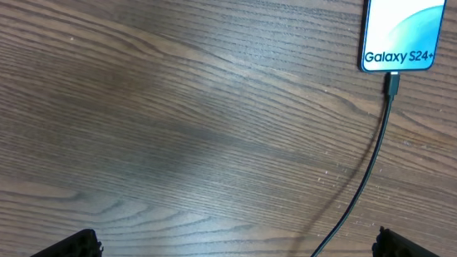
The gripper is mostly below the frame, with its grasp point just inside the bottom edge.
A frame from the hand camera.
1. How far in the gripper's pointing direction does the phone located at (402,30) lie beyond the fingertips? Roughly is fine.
20 centimetres.
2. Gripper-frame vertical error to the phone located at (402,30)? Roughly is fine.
Up 6 centimetres.
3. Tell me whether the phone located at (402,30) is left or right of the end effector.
Right.
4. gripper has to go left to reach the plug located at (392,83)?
No.
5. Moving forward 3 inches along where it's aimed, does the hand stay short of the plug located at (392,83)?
Yes.
